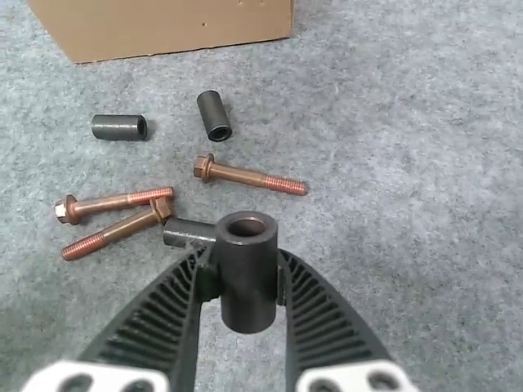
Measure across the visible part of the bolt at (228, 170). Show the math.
True span: about 6.7 cm
Edges: (193, 166), (293, 179)
Span in the image = sqrt((293 - 193)^2 + (179 - 166)^2) = 101 px
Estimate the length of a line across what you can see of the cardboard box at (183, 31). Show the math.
True span: about 18.4 cm
Edges: (48, 31), (290, 31)
Span in the image = 290 - 48 = 242 px
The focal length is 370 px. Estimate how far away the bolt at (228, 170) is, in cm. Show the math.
Depth = focal length * true span / span in the image = 370 * 6.7 / 101 = 24.5 cm
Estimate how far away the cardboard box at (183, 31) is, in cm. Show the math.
Depth = focal length * true span / span in the image = 370 * 18.4 / 242 = 28.1 cm
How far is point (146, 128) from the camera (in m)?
0.27
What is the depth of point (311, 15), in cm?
31.5
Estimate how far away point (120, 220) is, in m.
0.25
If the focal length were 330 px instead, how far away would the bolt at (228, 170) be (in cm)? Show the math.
Depth = focal length * true span / span in the image = 330 * 6.7 / 101 = 21.9 cm
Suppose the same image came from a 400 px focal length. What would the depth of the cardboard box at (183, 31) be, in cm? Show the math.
Depth = focal length * true span / span in the image = 400 * 18.4 / 242 = 30.4 cm
